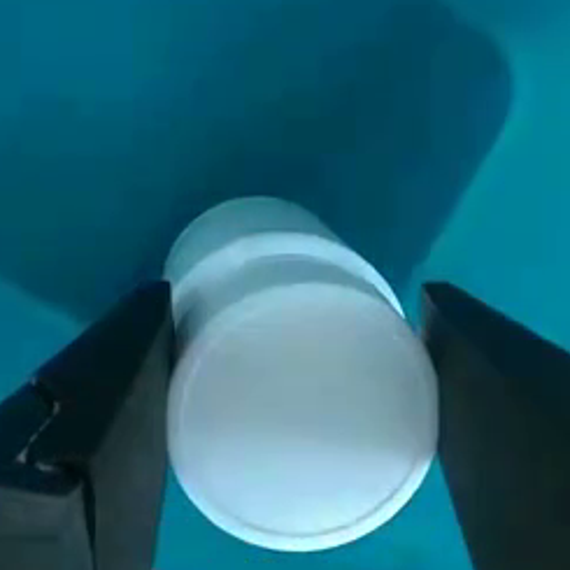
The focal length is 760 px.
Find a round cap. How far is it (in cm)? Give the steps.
Position in the image: (303, 382)
Endpoints: (302, 285), (302, 550)
Apparent size = 550 - 285 = 265 px
Physical size ≈ 3.4 cm
Depth = focal length * physical size / apparent size = 760 * 3.4 / 265 = 9.8 cm
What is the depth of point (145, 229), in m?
0.17
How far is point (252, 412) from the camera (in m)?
0.09
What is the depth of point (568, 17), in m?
0.16
